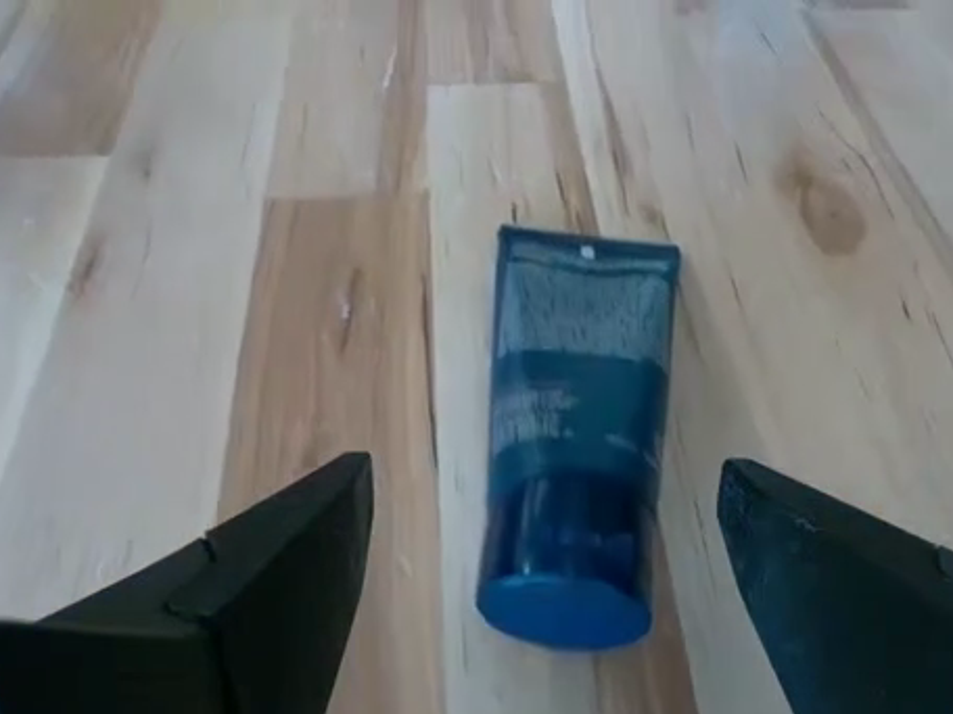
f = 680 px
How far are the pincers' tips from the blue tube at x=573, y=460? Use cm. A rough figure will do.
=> It measures 1 cm.
